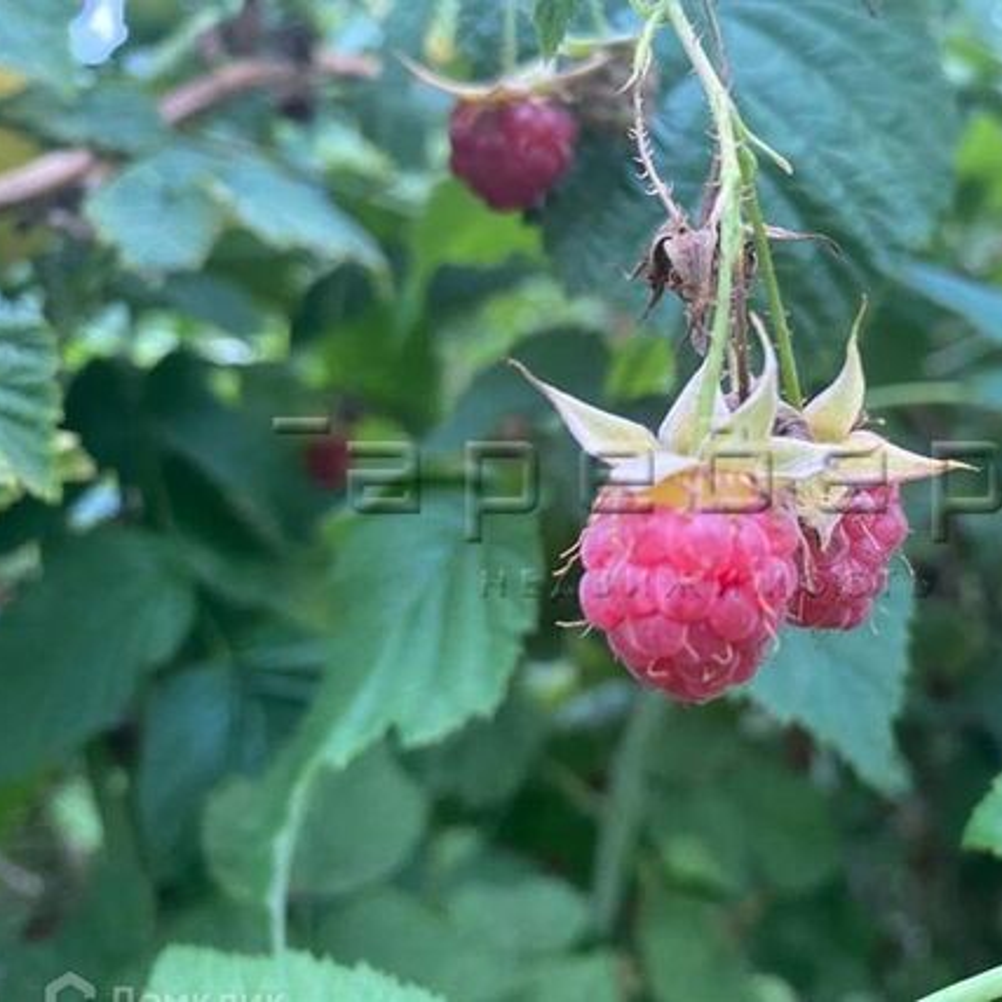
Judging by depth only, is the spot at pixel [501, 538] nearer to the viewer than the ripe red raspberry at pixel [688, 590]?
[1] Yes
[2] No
2
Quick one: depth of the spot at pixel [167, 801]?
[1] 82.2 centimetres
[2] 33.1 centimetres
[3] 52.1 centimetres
2
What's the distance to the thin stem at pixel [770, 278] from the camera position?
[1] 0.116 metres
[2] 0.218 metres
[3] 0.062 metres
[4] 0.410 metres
2
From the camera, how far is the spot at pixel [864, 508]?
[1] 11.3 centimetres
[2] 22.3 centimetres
2
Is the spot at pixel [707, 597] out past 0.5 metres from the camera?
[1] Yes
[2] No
2
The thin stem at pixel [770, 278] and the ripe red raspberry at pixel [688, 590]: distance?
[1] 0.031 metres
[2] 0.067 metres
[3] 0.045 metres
1
